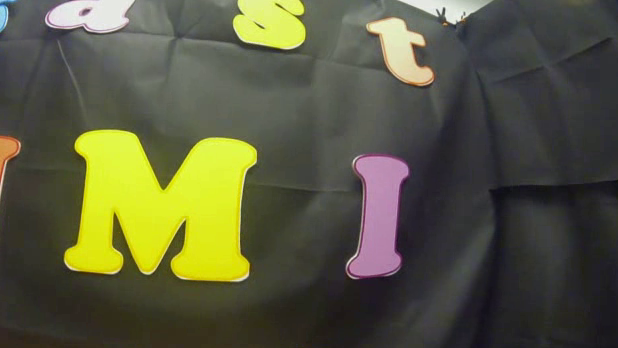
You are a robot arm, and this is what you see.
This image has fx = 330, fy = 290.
The spot at pixel x=199, y=215 appears at a camera distance of 23.0 inches.
The spot at pixel x=396, y=22 sits 38.7 inches from the camera.
Comparing the spot at pixel x=308, y=274 and the spot at pixel x=413, y=160, the smaller distance from the camera belongs to the spot at pixel x=308, y=274.
Depth-wise, of the spot at pixel x=96, y=41 and the spot at pixel x=40, y=148, the nearer is the spot at pixel x=40, y=148.
The spot at pixel x=449, y=148 has a depth from the camera of 33.9 inches.
